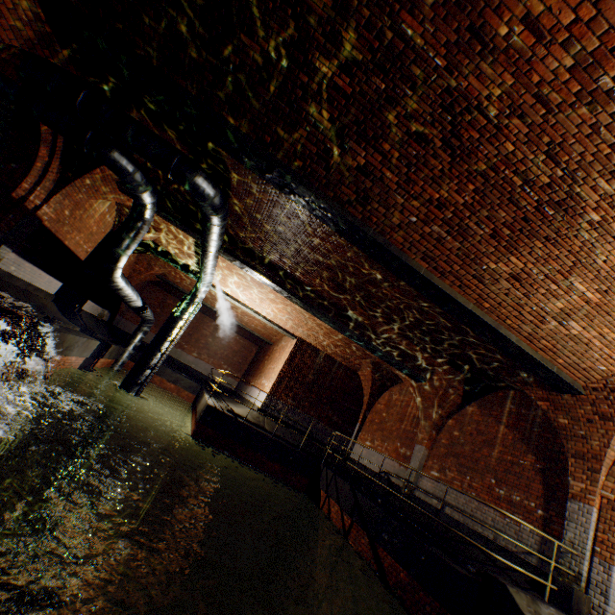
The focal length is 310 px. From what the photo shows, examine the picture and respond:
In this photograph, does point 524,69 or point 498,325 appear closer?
point 524,69

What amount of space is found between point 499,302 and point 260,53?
559 cm

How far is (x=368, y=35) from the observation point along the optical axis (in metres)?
3.35

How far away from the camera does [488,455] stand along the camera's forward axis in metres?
8.99

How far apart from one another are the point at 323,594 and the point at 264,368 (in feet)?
35.3

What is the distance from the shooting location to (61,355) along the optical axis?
9297 mm

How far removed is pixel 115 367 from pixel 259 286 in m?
9.81

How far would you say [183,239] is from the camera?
1200cm

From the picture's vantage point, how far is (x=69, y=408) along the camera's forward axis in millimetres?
13773

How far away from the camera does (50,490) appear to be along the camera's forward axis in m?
10.8

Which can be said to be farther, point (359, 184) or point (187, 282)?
point (187, 282)

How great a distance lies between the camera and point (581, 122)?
10.2ft

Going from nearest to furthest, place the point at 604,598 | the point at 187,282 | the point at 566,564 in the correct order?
1. the point at 604,598
2. the point at 566,564
3. the point at 187,282

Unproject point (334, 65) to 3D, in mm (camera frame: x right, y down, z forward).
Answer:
(336, -2963, 3770)

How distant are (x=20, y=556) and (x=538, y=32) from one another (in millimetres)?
13667

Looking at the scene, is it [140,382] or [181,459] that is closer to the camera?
[181,459]

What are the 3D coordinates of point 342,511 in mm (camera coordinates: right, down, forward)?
(1094, 6371, 9594)

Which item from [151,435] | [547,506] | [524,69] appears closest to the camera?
[524,69]

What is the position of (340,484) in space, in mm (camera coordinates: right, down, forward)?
(1112, 5946, 10312)

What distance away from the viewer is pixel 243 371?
77.7ft

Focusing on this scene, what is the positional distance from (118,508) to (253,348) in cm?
1388

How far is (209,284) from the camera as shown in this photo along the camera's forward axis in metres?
13.8

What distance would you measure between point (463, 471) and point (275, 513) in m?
6.77
